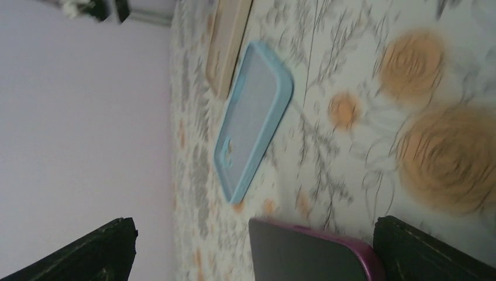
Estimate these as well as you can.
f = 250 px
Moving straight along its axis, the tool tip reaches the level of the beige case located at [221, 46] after 26 cm.
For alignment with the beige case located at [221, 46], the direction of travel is left.
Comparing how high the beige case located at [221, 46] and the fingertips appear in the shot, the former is higher.
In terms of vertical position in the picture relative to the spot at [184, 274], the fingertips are further up.
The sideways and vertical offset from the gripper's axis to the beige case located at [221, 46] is 4 cm left and 4 cm up.
